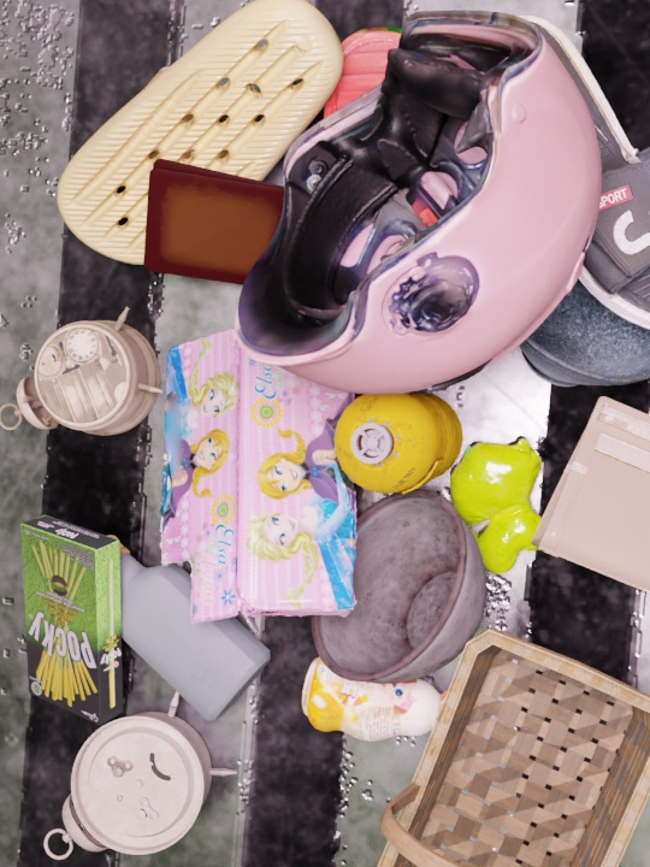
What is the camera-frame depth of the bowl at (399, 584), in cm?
79.8
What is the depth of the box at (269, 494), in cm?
80.5
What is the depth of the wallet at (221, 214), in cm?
82.7
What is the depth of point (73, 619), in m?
0.85
